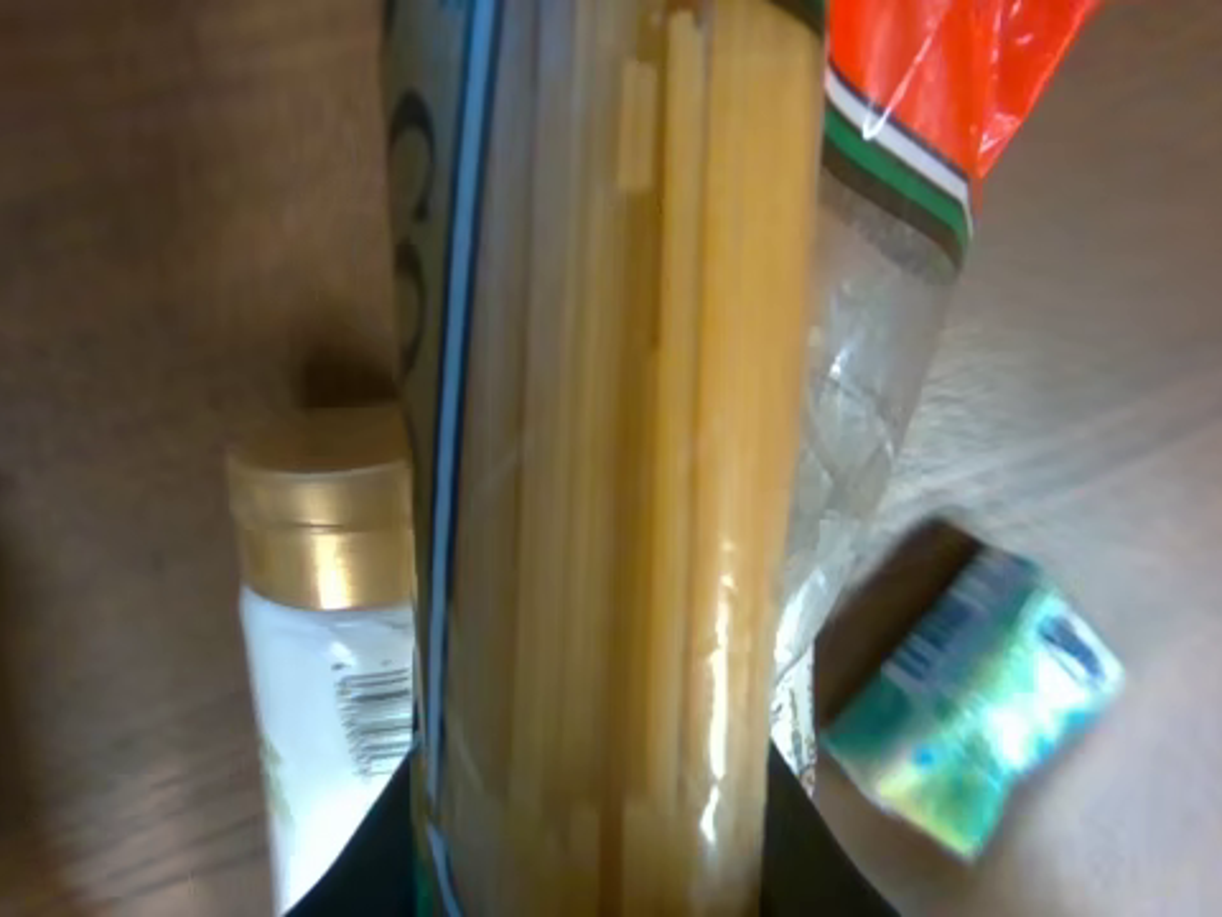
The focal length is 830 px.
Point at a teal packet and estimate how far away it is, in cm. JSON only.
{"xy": [999, 678], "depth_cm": 21.6}
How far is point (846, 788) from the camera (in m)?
0.255
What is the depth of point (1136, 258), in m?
0.227
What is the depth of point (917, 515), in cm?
23.2
